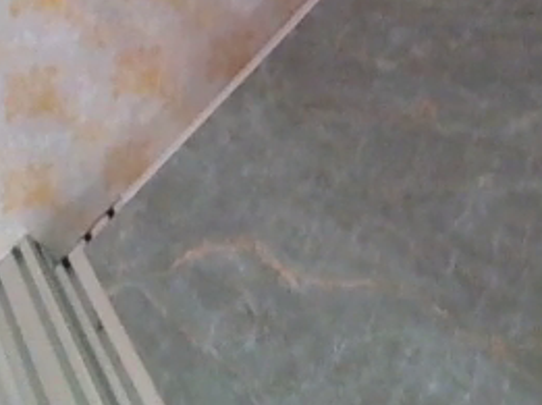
[request] Which object lies further away from the lens, the surface at (79, 219) or the surface at (493, 133)? Answer in a sentence.
[reply] Looking at the surface at (79, 219) and the surface at (493, 133), the one further back is the surface at (79, 219).
[request] depth of the surface at (67, 59)
Round it. Tell me briefly.
[reply] The surface at (67, 59) is at a depth of 0.69 meters.
[request] How much more distant than the surface at (486, 3) is the surface at (156, 59)? Round it. Answer in a sentence.
[reply] The offset in depth of the surface at (156, 59) relative to the surface at (486, 3) is 0.15 meters.
[request] Work out how far the surface at (378, 310) is from the camera's viewpoint. Round it. Answer in a sentence.
[reply] The range from the camera to the surface at (378, 310) is 0.51 meters.
[request] For this image, determine the depth of the surface at (385, 285). Round it. Answer in a sentence.
[reply] From where the picture was taken, the surface at (385, 285) is about 0.52 meters away.
